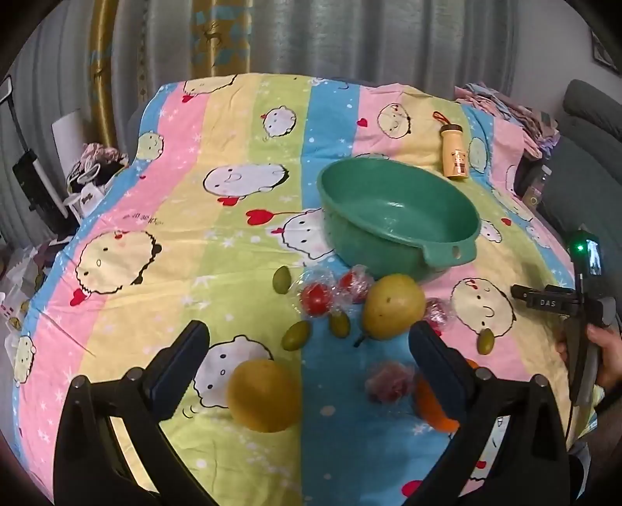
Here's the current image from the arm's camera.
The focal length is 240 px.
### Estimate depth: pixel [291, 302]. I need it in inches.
Roughly 9.4 in.

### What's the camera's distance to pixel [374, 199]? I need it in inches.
It's roughly 14.2 in from the lens.

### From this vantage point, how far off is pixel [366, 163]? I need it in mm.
Estimated at 332 mm.

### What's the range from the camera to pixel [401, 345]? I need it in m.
Its depth is about 0.208 m.

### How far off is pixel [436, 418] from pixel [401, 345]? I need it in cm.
About 8.6 cm apart.

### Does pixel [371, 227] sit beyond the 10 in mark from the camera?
No.

